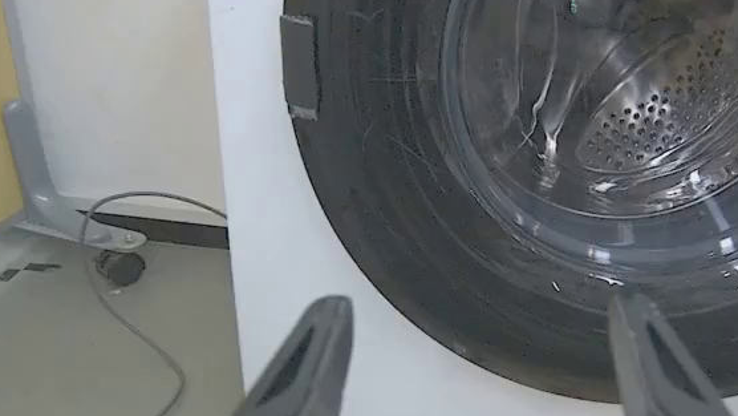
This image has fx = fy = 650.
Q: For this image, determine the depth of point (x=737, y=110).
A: I'd estimate 448 mm.
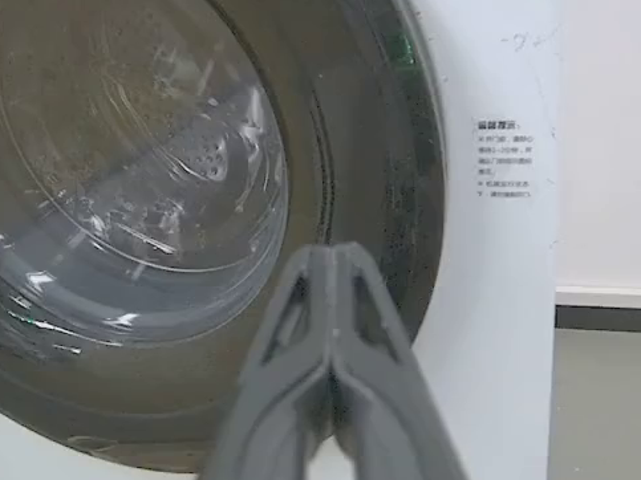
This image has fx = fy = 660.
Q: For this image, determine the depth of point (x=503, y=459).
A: I'd estimate 457 mm.
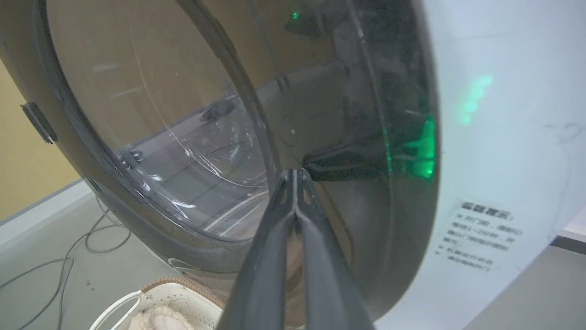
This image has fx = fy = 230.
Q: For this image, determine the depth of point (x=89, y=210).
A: I'd estimate 807 mm.
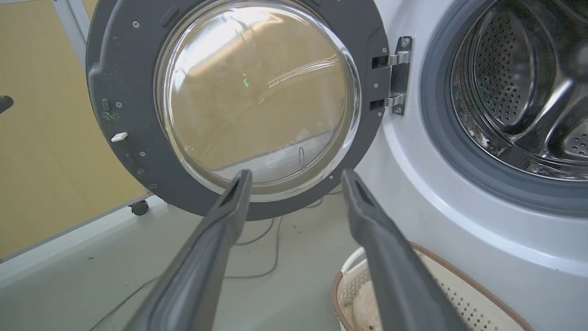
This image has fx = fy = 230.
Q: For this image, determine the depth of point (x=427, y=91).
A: I'd estimate 379 mm.
